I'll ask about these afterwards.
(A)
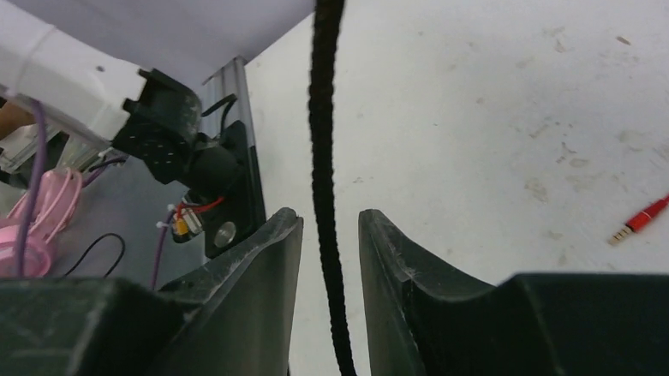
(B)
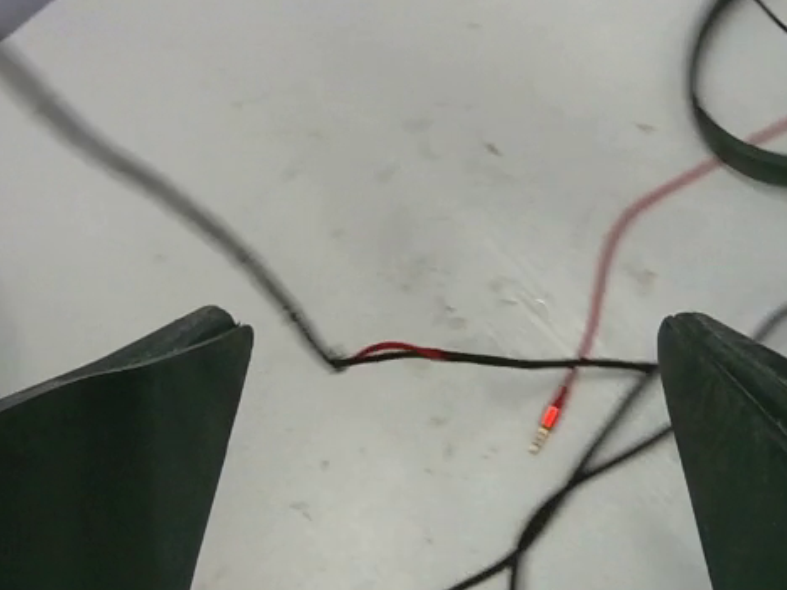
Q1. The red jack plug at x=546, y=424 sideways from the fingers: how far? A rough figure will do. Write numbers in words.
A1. right by five centimetres

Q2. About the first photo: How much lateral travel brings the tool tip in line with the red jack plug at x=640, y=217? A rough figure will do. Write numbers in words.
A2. right by eighteen centimetres

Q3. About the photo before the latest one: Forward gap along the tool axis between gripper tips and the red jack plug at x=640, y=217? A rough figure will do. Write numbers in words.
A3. three centimetres

